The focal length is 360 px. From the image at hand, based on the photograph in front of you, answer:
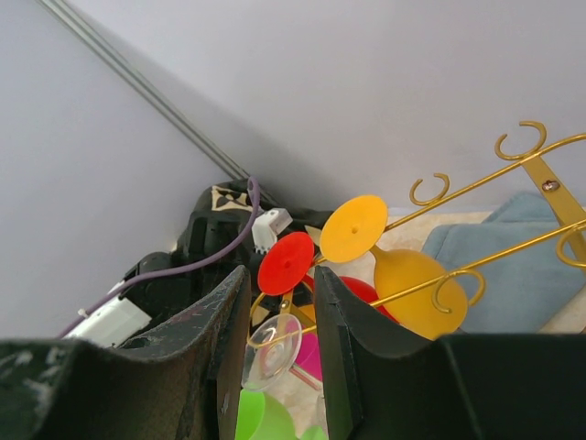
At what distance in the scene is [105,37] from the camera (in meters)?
0.831

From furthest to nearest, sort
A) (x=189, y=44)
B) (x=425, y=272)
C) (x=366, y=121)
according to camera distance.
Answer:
(x=189, y=44) > (x=366, y=121) > (x=425, y=272)

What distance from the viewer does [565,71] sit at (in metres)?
0.425

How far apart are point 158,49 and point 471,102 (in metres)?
0.642

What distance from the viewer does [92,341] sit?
44.9 cm

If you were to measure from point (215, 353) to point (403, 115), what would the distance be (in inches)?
23.76

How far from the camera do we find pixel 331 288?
0.114 meters

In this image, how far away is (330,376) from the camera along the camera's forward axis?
0.097 metres

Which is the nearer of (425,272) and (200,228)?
(425,272)

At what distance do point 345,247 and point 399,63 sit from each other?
34.2cm

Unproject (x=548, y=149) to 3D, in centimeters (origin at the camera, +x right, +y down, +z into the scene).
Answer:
(18.4, -5.3, 25.5)

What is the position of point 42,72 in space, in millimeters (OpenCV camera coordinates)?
(-559, -335, 792)

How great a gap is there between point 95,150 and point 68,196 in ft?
0.412

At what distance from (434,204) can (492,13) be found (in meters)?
0.281

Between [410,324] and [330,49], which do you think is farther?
[330,49]

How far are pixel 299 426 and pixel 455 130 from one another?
578 millimetres

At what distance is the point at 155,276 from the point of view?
1.482 feet

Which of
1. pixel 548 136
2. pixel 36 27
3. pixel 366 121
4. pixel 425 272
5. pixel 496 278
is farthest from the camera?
pixel 36 27

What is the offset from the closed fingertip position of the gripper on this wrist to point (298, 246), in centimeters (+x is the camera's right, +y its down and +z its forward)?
(1.0, 0.4, 22.7)

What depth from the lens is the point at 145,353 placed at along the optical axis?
0.065 meters

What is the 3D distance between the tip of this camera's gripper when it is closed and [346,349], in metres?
0.075

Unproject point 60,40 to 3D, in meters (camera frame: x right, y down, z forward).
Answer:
(-0.532, -0.417, 0.813)

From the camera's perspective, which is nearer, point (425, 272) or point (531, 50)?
point (425, 272)

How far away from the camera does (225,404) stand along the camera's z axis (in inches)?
3.46

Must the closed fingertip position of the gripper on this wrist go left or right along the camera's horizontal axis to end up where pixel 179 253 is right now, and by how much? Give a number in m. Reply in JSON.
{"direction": "left", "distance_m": 0.157}

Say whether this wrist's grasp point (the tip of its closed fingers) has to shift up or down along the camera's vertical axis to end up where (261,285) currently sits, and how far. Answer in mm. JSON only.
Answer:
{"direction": "down", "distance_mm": 45}

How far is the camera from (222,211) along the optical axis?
86.9cm
